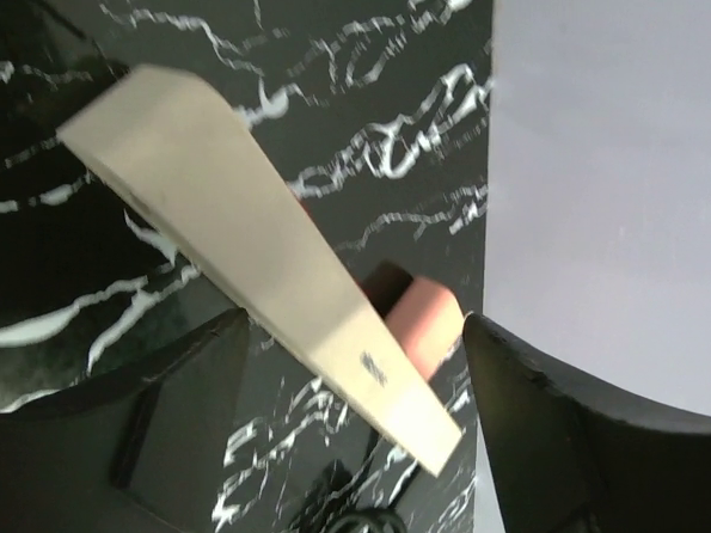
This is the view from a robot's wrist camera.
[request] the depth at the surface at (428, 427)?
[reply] 23.9 cm.
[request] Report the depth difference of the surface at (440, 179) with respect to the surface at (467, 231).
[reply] -3.7 cm.
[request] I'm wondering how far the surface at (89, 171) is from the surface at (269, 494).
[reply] 18.4 cm.
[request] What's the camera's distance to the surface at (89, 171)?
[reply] 13.0 cm.
